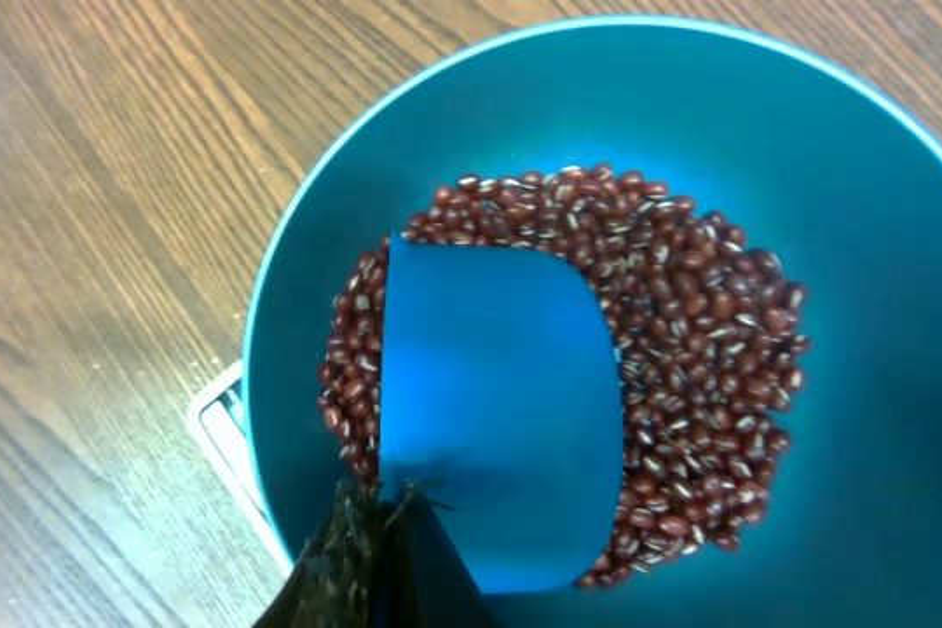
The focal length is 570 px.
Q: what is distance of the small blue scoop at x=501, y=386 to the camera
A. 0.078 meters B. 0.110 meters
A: B. 0.110 meters
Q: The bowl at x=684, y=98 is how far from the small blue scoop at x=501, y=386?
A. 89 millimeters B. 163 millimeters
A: A. 89 millimeters
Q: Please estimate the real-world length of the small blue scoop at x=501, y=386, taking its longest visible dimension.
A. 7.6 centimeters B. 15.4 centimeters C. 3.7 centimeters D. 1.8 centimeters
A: A. 7.6 centimeters
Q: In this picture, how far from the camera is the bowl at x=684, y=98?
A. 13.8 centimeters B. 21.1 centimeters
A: A. 13.8 centimeters
